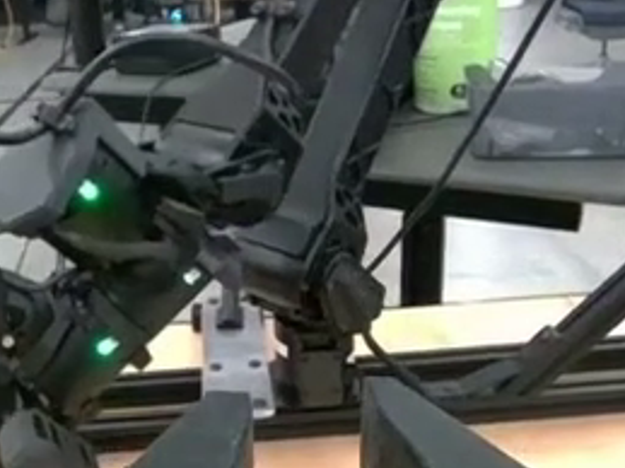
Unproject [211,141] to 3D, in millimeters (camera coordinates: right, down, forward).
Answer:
(-57, -51, 427)

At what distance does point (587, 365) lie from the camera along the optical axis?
1.984 feet

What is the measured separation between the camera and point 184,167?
15.68 inches

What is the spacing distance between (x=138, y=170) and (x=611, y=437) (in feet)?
1.220

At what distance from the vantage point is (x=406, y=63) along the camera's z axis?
0.529 meters

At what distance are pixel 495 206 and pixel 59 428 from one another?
0.590 m

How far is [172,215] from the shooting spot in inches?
15.63

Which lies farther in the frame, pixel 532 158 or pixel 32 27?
pixel 32 27

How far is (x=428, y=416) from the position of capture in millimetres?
93

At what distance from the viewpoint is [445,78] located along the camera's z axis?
1041 millimetres

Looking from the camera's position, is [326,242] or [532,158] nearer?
[326,242]

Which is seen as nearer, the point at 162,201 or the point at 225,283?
the point at 162,201

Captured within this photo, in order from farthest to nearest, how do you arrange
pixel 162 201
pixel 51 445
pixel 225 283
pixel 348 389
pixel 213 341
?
pixel 213 341 > pixel 348 389 > pixel 225 283 > pixel 162 201 > pixel 51 445

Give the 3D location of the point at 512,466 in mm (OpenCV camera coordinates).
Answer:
(19, 23, 78)

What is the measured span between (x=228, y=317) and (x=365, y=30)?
0.268 meters

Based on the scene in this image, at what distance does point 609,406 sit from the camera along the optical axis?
570mm

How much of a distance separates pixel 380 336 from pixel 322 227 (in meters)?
0.203

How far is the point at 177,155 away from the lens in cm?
42.2

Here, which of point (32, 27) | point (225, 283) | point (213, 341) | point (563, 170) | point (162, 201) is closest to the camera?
point (162, 201)

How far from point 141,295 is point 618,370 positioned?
0.382 m

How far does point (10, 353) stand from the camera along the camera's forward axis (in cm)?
38.7

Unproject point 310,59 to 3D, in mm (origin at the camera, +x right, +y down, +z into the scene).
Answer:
(-3, -103, 471)

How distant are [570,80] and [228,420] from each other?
89.4cm
